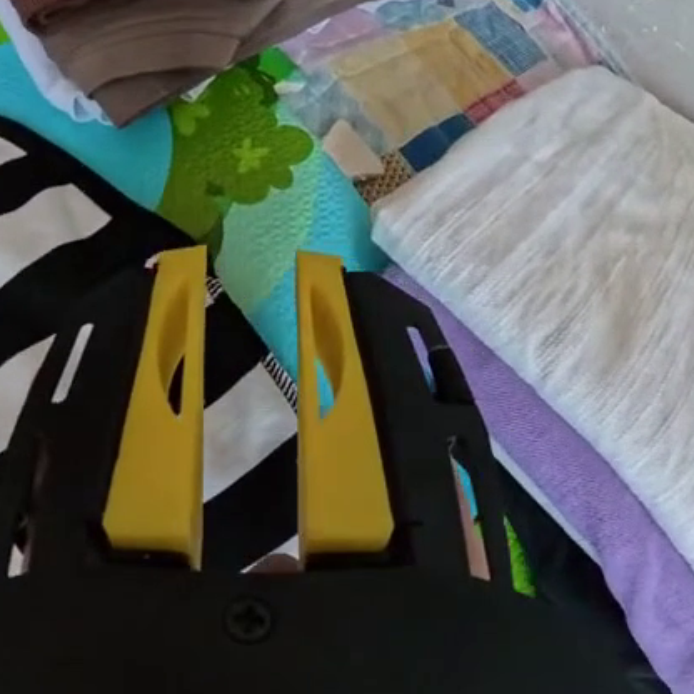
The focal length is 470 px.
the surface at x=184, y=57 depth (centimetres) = 20.9
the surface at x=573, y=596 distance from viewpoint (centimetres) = 22.5
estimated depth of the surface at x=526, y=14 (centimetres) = 38.7
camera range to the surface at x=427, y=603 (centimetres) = 5.6
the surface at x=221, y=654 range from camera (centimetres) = 4.7
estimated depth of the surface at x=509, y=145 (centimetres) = 22.1
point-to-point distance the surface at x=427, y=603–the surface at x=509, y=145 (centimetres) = 22.4
